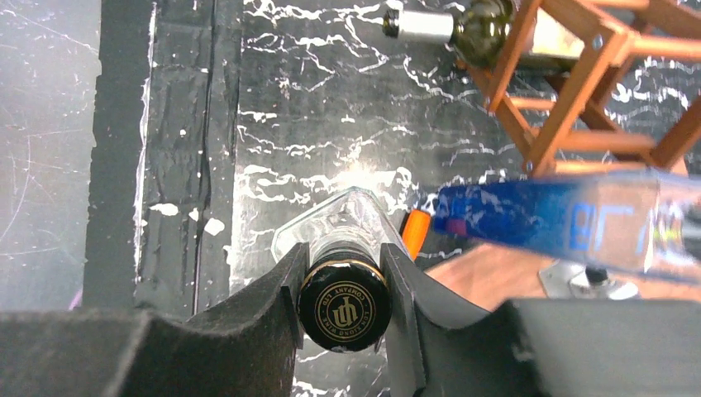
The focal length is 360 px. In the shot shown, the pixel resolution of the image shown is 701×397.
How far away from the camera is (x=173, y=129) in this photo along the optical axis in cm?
41.5

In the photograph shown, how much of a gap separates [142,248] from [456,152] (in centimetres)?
39.9

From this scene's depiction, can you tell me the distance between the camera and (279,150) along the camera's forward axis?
1.415ft

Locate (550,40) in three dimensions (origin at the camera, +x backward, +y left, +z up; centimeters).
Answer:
(-36.2, -20.3, 16.4)

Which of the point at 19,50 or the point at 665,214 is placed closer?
the point at 665,214

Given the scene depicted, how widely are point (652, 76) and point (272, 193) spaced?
0.56 meters

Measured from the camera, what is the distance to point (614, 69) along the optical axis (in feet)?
1.20

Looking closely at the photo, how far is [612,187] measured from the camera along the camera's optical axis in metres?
0.21

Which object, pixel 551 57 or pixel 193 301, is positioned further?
pixel 193 301

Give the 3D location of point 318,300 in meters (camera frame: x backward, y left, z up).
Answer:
(-0.105, 0.010, -0.029)

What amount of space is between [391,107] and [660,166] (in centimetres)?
27.7

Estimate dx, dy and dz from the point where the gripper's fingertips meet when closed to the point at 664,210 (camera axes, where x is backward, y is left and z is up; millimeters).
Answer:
(-33, -163, 15)

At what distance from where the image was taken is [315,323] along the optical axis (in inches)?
4.14

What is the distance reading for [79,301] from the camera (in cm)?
39.7

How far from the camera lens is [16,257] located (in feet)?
1.27

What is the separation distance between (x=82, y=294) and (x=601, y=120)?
0.59 metres

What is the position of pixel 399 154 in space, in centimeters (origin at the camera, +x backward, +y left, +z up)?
(-45.4, -6.1, 6.1)

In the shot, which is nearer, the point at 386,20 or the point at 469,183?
the point at 386,20

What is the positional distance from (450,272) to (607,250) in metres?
0.25

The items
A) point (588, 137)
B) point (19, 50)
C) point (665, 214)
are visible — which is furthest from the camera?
point (19, 50)

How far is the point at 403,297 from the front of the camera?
88 mm

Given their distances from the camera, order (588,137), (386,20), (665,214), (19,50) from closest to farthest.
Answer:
(665,214)
(588,137)
(386,20)
(19,50)

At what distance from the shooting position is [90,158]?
0.40 meters

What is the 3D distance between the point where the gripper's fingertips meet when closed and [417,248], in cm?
29.8

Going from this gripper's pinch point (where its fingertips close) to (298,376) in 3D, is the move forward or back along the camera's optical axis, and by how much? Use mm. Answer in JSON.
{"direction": "back", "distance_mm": 67}

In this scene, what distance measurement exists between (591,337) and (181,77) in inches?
18.54

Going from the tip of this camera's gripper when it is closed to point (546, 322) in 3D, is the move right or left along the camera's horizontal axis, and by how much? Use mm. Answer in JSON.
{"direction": "right", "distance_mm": 20}
